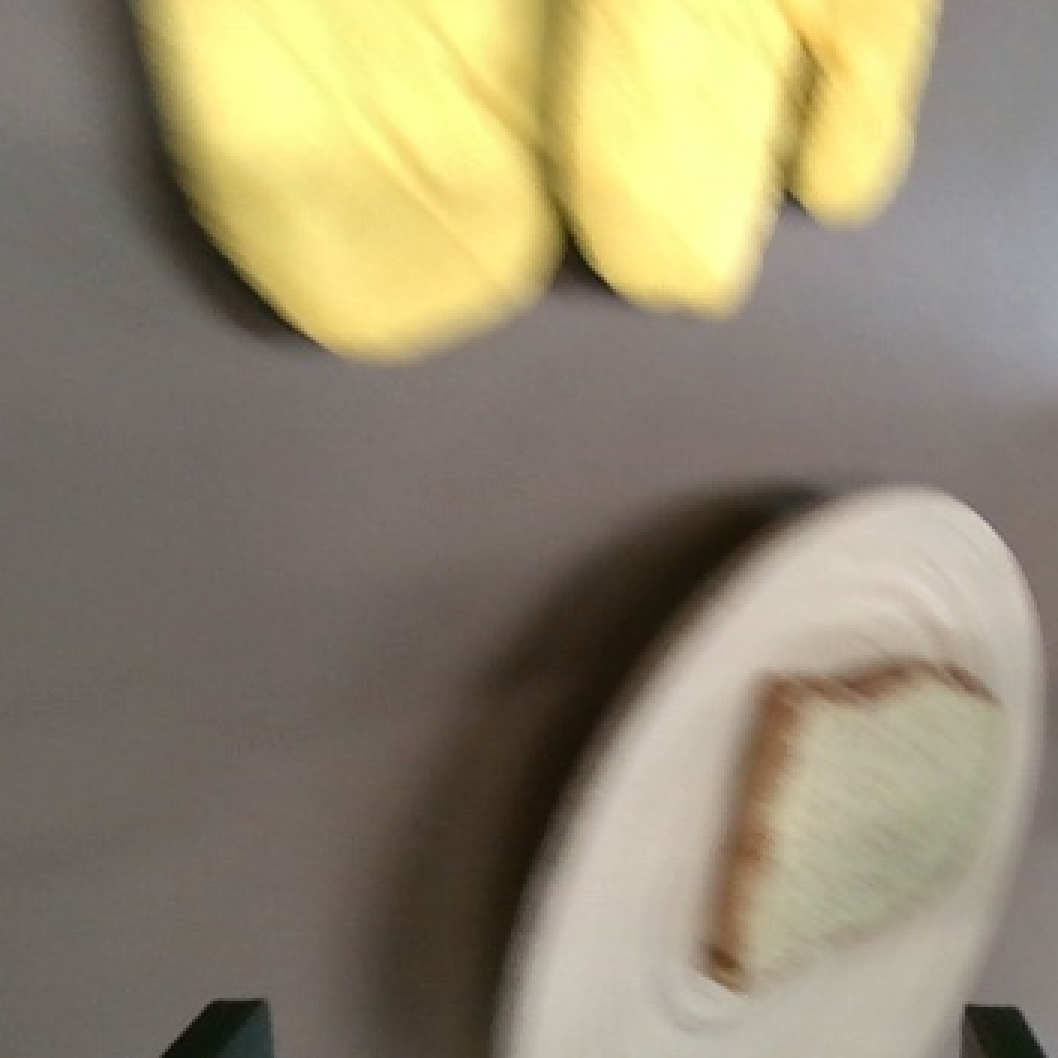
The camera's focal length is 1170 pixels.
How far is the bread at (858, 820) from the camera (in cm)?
47.3
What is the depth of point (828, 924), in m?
0.454
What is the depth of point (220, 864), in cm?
27.2
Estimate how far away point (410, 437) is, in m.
0.278
